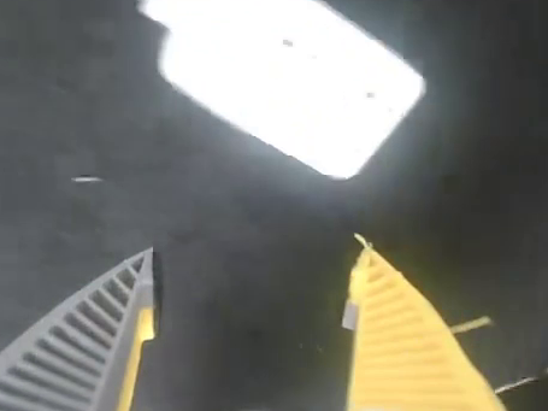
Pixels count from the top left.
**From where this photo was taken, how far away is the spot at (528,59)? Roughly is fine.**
around 14 centimeters

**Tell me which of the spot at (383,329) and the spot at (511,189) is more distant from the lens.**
the spot at (511,189)

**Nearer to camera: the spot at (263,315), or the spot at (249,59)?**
the spot at (249,59)

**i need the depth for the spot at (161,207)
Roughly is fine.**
around 15 centimeters

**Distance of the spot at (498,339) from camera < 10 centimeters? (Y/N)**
N

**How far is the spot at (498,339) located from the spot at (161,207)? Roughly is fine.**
around 12 centimeters

